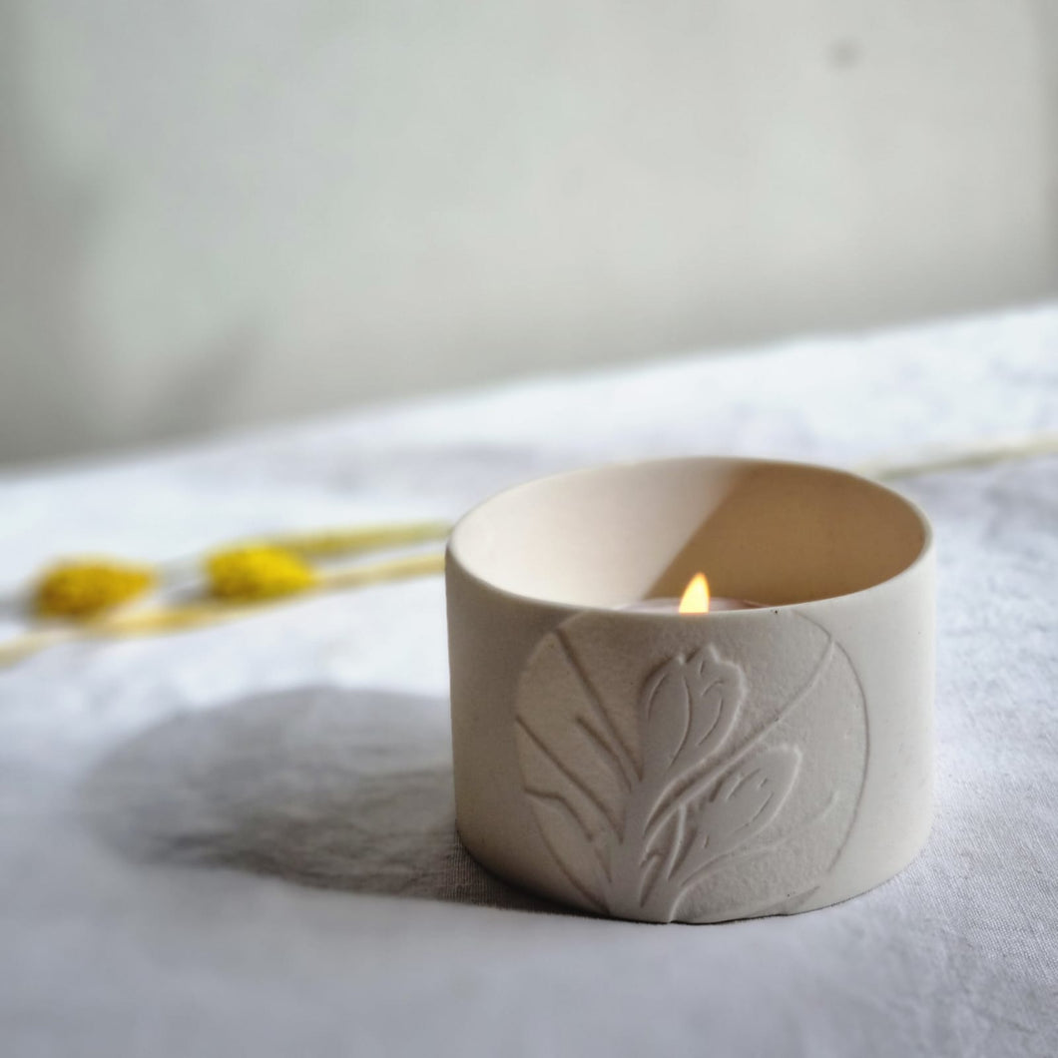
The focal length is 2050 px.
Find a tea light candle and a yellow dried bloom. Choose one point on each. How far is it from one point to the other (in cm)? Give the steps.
Tea light candle: pixel (692, 601), depth ≈ 34.9 cm
Yellow dried bloom: pixel (89, 587), depth ≈ 46.4 cm
Gap in the image plane ≈ 12.7 cm
Depth gap = 46.4 - 34.9 = 11.5 cm
Total distance = √(gap in the image plane² + depth gap²) = √(12.7² + 11.5²) = 17.1 cm
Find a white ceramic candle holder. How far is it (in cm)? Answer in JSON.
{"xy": [692, 695], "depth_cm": 30.3}
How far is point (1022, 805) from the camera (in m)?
0.338
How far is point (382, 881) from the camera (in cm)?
34.0
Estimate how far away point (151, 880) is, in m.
0.348
